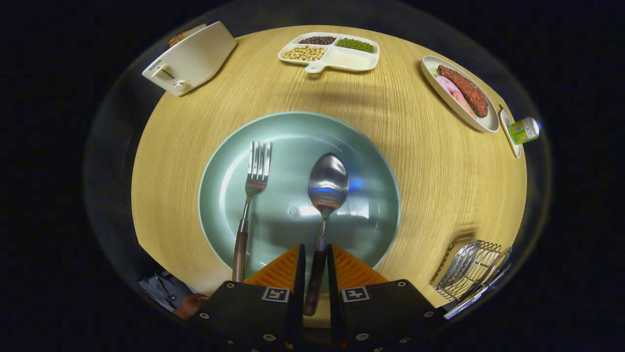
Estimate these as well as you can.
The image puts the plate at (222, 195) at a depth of 0.170 meters.
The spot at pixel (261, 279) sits 0.080 meters from the camera.
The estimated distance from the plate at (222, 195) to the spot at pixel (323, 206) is 0.122 meters.
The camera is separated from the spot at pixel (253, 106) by 0.193 meters.
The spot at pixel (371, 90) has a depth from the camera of 0.182 meters.
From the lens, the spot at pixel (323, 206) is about 0.158 meters away.
